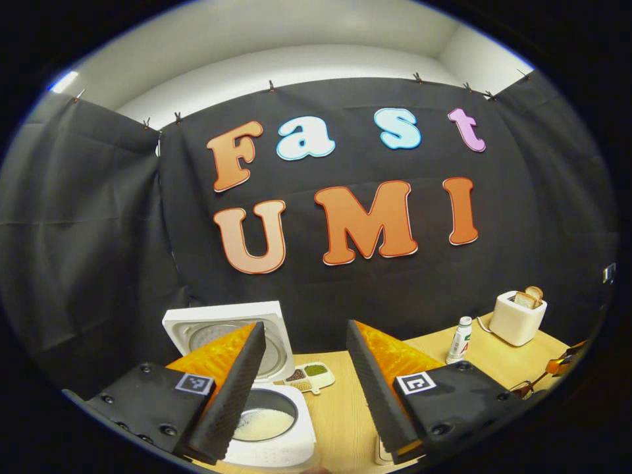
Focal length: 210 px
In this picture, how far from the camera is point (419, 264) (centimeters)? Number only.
72.1
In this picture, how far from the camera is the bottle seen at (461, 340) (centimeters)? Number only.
42.1
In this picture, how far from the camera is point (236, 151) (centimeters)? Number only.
81.6
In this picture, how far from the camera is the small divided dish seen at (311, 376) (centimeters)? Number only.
52.2
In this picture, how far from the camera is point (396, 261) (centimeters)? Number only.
73.5
